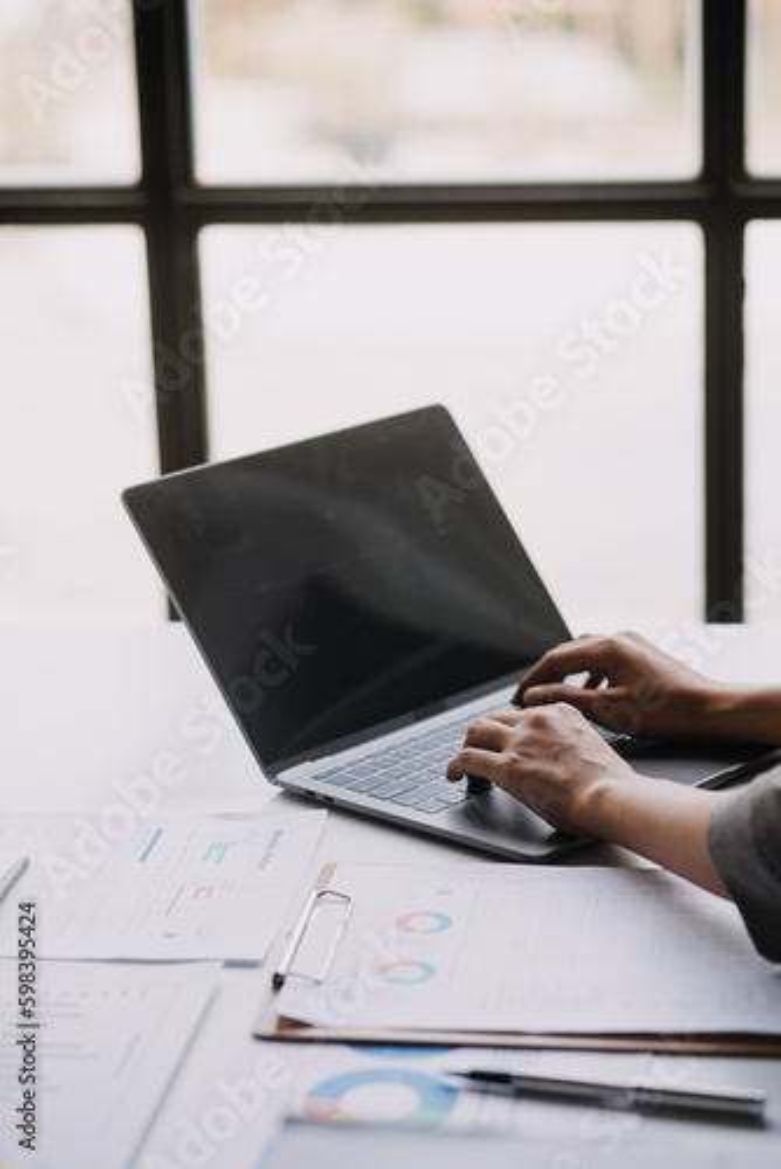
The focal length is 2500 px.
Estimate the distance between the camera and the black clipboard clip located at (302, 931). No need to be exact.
Approx. 1.3 m
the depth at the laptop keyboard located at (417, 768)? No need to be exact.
Approx. 1.6 m
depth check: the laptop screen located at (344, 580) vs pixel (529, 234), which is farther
Pixel (529, 234)
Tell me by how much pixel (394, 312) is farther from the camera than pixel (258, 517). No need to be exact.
Approx. 0.9 m
